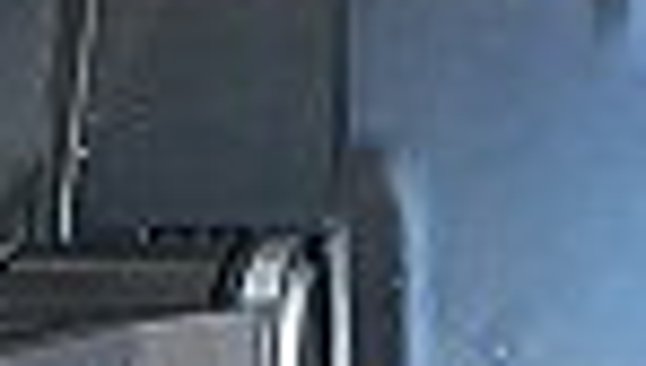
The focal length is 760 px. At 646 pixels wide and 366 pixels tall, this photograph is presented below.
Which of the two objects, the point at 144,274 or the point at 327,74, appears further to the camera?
the point at 327,74

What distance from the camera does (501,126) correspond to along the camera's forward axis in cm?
40.4

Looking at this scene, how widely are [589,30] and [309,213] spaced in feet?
0.563

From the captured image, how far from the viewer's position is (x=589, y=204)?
15.29 inches

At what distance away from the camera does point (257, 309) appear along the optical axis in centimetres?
32.4

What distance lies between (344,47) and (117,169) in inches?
6.28

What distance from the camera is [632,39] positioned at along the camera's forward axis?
39.7 centimetres

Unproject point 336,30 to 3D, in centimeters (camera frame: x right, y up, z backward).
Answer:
(0.6, 8.8, -44.7)

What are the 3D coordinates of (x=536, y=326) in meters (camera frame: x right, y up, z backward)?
(0.103, -0.071, -0.382)

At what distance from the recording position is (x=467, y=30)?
0.417 metres

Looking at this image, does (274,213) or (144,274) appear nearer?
(144,274)

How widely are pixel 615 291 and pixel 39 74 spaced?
35.7 centimetres

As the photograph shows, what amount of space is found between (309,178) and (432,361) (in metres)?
0.123

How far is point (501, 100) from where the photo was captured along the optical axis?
0.407 metres

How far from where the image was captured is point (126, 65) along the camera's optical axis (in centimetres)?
48.5

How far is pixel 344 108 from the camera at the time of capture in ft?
1.411

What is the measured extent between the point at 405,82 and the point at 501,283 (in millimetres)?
117

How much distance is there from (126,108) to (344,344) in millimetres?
210

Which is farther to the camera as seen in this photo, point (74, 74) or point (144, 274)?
point (74, 74)

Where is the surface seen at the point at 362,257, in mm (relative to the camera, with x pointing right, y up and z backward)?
(20, -39, -403)

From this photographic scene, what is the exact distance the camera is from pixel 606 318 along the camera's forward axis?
37.8 cm
